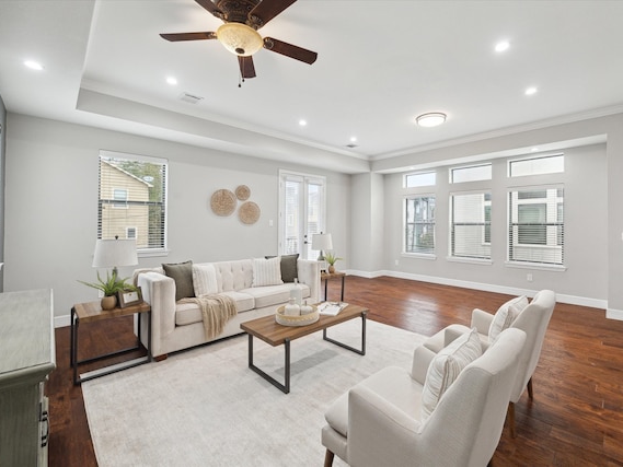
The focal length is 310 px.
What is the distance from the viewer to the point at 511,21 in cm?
244

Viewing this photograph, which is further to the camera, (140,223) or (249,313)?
(140,223)

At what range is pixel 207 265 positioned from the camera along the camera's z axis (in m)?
3.83

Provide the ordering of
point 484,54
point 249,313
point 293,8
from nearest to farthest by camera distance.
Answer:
1. point 293,8
2. point 484,54
3. point 249,313

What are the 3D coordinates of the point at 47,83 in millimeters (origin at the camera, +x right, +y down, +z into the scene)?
(-2566, -1465, 3120)

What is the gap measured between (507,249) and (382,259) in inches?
117

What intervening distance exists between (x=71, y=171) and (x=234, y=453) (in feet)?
13.8

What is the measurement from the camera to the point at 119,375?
2.77 meters

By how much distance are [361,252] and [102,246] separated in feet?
19.7

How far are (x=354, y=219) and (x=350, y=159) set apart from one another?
166 centimetres

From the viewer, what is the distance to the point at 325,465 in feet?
5.05

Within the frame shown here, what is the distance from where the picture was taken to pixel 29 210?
13.0ft

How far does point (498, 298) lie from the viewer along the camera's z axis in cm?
543

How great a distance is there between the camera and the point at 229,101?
426cm

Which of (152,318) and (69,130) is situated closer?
(152,318)

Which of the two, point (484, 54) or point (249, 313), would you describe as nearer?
point (484, 54)

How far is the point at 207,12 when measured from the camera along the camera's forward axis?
2.48 metres

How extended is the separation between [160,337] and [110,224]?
239 cm

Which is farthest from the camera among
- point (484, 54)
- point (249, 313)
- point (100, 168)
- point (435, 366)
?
point (100, 168)

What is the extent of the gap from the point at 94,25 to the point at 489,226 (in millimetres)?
6644

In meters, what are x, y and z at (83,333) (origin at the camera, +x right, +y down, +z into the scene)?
(-2.77, 1.22, 3.88)

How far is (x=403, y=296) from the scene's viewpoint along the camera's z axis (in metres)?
5.62

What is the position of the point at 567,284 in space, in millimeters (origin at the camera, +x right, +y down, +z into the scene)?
(4418, 885, 5079)
